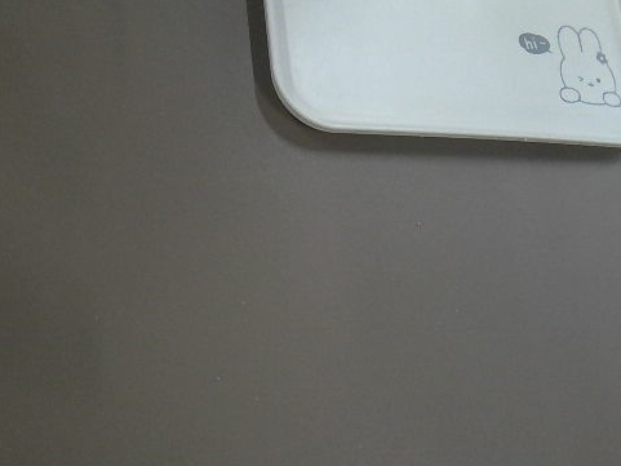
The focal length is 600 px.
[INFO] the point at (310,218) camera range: 335 mm
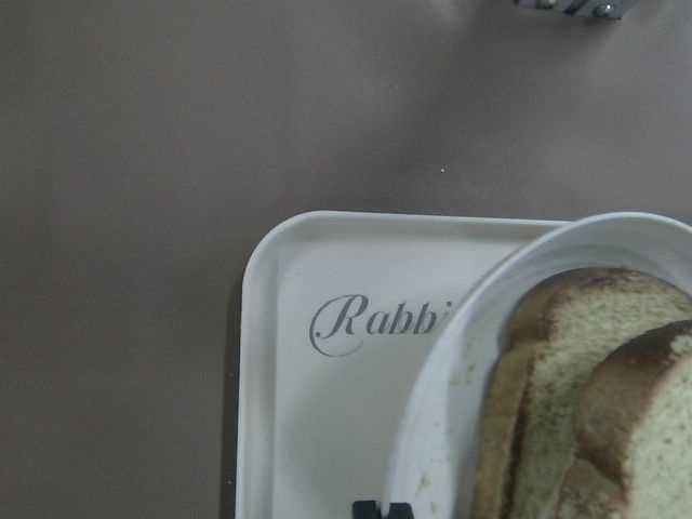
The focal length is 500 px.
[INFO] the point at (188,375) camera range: 213 mm
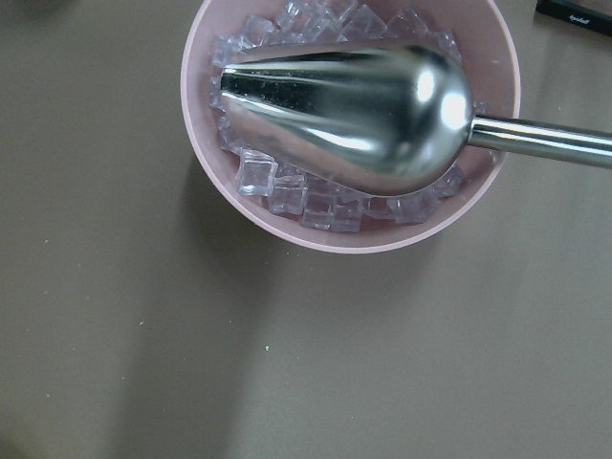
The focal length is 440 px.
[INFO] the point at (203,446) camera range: 336 mm
